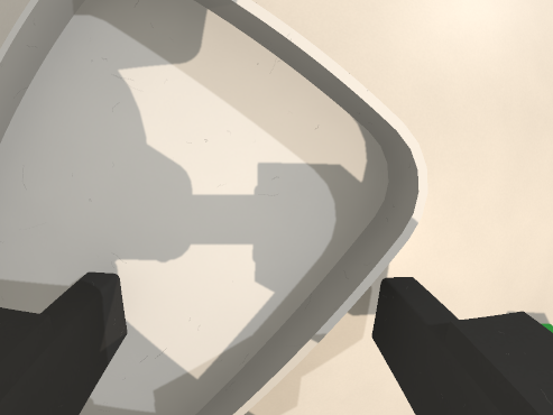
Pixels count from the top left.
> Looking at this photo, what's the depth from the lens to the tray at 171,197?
Roughly 9.4 cm from the viewpoint.
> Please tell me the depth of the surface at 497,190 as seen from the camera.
10.7 cm, roughly.
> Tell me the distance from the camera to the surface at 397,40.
9.4 cm or so.
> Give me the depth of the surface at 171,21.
The camera is 8.4 cm from the surface at 171,21.
